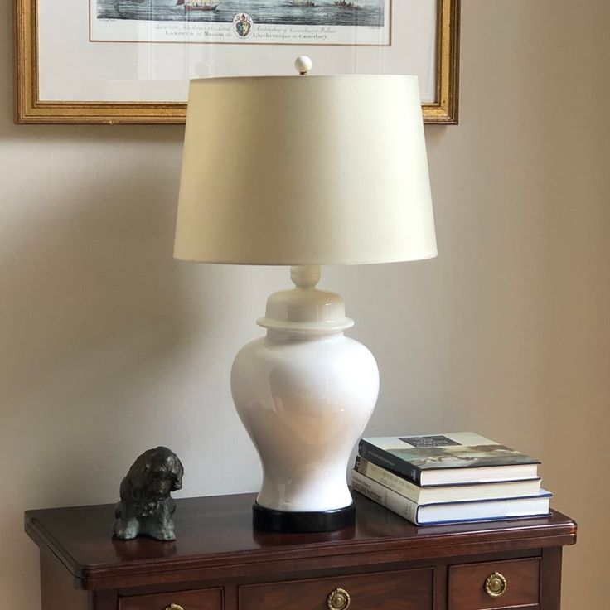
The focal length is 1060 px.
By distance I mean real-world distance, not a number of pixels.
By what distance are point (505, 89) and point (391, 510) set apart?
2.57ft

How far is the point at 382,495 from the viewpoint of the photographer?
5.60 ft

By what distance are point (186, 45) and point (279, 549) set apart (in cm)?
82

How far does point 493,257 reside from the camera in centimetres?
194

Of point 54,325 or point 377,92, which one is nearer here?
point 377,92

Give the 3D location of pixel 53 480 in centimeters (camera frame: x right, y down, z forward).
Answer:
(-42, 29, 175)

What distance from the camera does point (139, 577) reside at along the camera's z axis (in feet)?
4.70

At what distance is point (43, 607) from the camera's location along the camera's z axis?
171 centimetres

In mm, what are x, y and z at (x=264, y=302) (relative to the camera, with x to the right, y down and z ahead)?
(-70, -4, 1835)

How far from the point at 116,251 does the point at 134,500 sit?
43 cm

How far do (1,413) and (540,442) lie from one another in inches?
38.7

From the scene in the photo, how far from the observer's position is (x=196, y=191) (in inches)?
58.5

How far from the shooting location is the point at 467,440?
180 centimetres

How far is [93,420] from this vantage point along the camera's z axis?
5.79 ft

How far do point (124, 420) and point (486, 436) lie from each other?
67 centimetres

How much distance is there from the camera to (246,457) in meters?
1.85

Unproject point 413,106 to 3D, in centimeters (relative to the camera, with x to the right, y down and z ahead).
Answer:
(16, -28, 152)

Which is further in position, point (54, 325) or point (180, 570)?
point (54, 325)

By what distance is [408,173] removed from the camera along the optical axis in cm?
149

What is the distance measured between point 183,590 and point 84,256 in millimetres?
576
